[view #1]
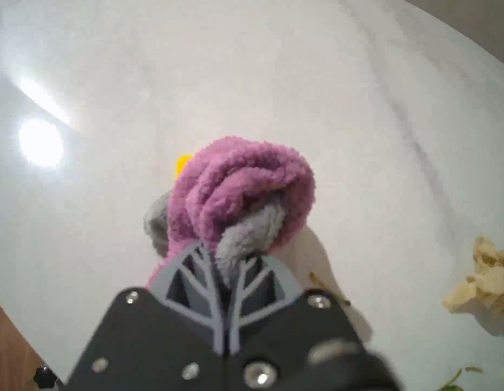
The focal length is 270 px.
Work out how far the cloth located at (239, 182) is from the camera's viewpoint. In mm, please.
~97 mm

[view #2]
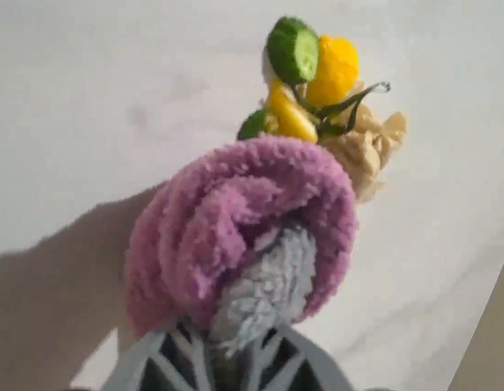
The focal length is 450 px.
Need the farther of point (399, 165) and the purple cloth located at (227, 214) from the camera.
point (399, 165)

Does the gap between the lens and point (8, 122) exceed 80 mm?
yes

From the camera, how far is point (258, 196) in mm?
~103 mm

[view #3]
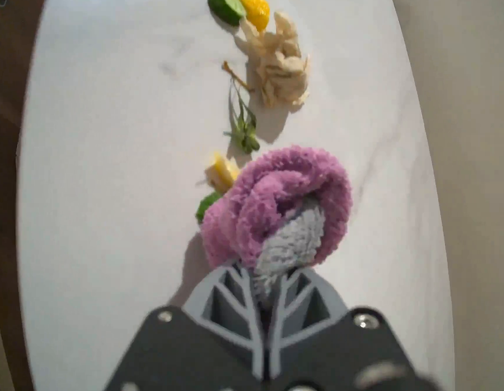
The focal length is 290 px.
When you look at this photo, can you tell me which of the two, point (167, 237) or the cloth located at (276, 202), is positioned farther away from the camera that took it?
point (167, 237)

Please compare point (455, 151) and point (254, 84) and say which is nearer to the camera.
point (254, 84)

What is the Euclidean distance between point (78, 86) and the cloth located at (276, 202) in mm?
~90 mm

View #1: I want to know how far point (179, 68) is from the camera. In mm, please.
~226 mm

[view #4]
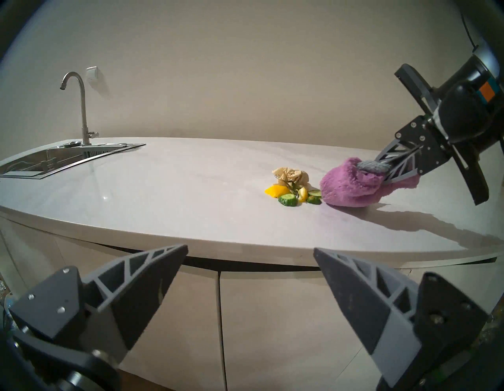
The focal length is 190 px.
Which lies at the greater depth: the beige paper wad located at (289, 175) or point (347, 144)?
point (347, 144)

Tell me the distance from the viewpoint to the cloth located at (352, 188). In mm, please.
~213 mm

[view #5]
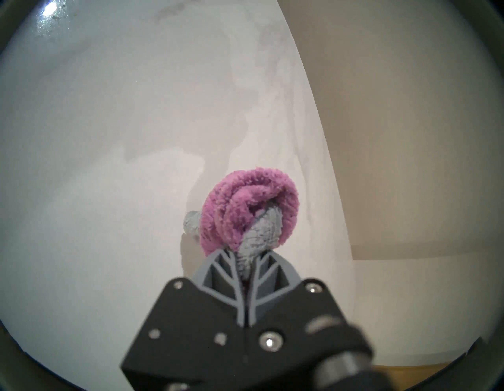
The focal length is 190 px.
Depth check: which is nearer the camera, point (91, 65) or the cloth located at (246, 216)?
the cloth located at (246, 216)

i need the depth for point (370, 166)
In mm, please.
~804 mm

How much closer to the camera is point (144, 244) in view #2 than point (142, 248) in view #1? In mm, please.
25 mm

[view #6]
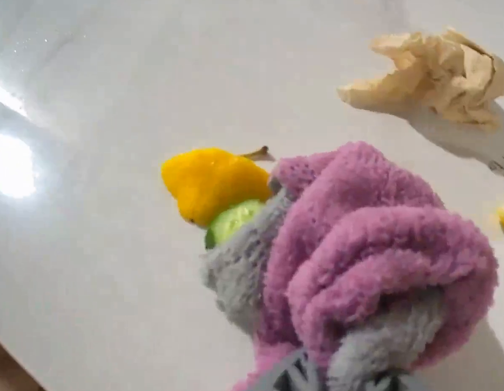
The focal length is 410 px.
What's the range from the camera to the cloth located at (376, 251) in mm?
~92 mm

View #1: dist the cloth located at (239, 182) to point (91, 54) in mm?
~225 mm

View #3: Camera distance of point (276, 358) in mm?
~63 mm

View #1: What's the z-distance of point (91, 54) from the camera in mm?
~213 mm

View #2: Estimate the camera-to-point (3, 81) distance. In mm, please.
~106 mm

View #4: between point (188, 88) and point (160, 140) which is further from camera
point (188, 88)

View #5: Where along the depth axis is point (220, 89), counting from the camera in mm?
~264 mm

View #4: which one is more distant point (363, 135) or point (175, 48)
point (363, 135)

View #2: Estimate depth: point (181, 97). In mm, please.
~149 mm

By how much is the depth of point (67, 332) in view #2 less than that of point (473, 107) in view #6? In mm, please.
23 mm

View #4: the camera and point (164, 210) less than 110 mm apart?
no

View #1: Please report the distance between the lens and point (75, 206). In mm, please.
~142 mm

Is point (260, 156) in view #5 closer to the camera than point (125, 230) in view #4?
no

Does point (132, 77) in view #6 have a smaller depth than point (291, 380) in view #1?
no

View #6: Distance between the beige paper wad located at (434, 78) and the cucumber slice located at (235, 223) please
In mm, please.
~105 mm

